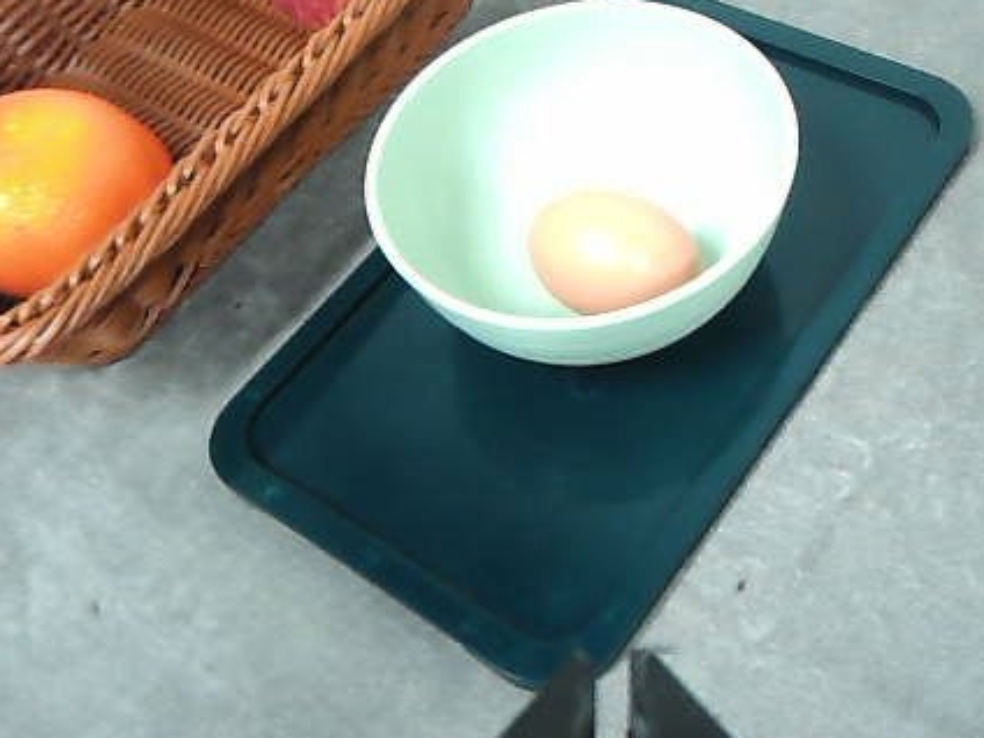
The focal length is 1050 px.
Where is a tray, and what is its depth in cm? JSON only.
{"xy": [525, 497], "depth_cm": 33.4}
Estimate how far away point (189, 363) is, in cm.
38.2
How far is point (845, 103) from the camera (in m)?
0.40
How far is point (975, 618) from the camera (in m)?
0.30
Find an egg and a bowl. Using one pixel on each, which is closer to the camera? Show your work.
Egg: at (606, 251), depth: about 32.9 cm
Bowl: at (648, 100), depth: about 36.3 cm
Compare the depths: 32.9 < 36.3
Closer to the camera: egg
